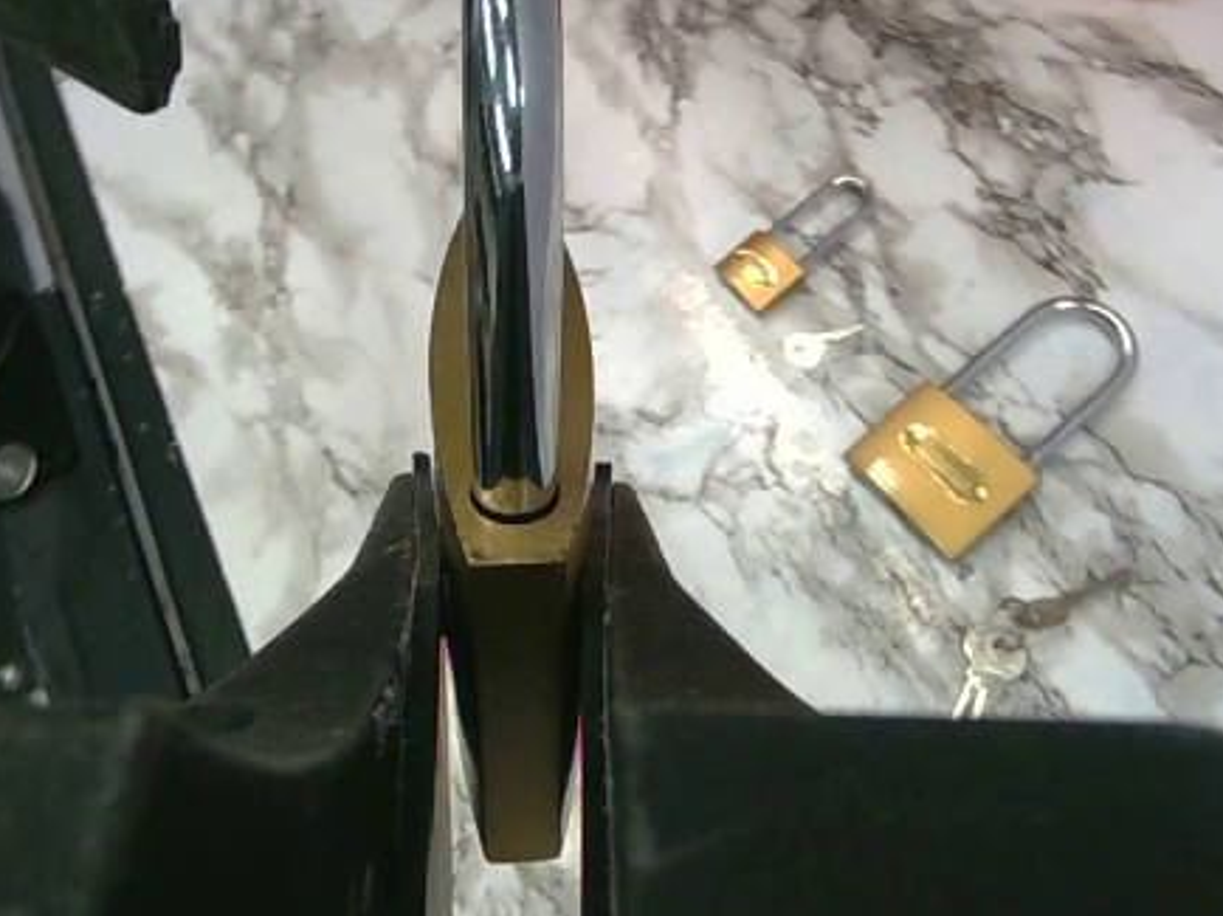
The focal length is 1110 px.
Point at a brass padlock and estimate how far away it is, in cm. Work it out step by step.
Pixel: (936, 460)
Opposite edges: (900, 508), (1111, 310)
Size in the image = sqrt((1111 - 900)**2 + (508 - 310)**2) = 289 px
Real size ~ 11.5 cm
Depth = focal length * real size / size in the image = 1110 * 11.5 / 289 = 44.2 cm
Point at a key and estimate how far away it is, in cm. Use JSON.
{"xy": [804, 348], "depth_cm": 46.3}
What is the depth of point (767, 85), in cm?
51.6
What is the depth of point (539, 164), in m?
0.10
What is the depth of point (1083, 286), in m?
0.44
